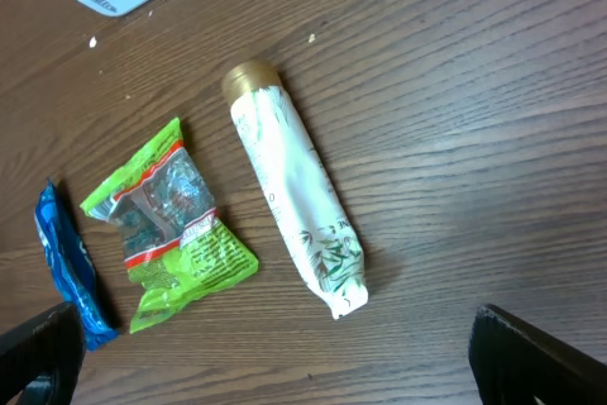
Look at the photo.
Is the blue packet to the right of the tool center point of the end effector? (Y/N)
N
The blue packet is the goal; which way does the white tube move relative to the camera: farther or closer?
farther
Are the robot's fingers to the left of the white tube? (Y/N)
Y
